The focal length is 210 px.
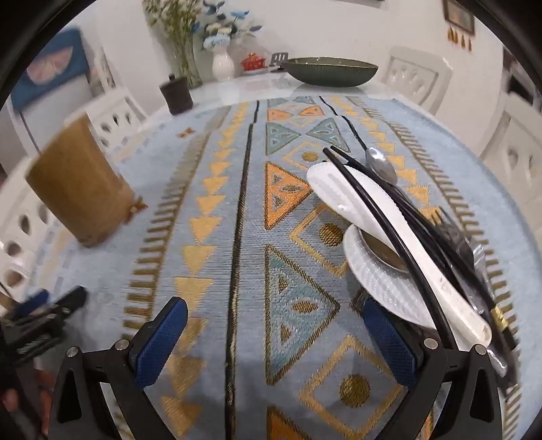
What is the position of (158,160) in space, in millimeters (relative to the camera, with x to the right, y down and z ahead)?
(-166, -117, 257)

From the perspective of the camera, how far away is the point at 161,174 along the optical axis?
8.97 inches

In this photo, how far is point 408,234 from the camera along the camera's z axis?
3.65 inches

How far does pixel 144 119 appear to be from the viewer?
0.593 meters

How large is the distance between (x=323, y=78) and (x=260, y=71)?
449 mm

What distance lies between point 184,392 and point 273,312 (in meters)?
0.074

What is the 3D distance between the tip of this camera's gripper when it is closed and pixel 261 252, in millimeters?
32

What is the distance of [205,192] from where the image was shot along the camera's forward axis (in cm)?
19.0

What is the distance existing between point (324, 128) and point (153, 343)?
275 millimetres

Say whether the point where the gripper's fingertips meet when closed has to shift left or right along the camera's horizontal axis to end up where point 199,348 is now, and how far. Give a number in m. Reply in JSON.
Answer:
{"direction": "left", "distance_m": 0.045}

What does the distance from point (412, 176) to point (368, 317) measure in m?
0.156

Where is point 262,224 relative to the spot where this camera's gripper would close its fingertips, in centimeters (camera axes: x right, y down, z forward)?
(-0.8, -4.8, 2.7)

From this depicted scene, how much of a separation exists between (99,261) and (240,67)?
91.3 centimetres

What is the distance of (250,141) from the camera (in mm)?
235

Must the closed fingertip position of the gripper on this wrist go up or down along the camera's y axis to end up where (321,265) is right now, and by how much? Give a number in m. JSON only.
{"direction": "up", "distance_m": 0.020}

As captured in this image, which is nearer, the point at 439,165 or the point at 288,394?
the point at 288,394

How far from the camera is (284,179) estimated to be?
18.5 centimetres

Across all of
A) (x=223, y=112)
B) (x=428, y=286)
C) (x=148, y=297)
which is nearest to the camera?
(x=428, y=286)

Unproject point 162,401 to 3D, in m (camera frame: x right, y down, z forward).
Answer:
(-0.067, 0.099, 0.085)

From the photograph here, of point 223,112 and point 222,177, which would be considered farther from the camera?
point 223,112

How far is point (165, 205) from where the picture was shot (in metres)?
0.188

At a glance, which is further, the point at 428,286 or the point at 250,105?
the point at 250,105

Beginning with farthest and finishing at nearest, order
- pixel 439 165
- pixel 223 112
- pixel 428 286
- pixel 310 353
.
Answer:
pixel 223 112 > pixel 439 165 > pixel 310 353 > pixel 428 286

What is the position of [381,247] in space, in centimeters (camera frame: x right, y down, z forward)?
(5.6, 0.4, 9.7)

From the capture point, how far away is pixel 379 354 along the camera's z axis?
0.092 metres

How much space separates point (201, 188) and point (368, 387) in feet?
0.690

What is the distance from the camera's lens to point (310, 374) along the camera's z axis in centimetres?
9.3
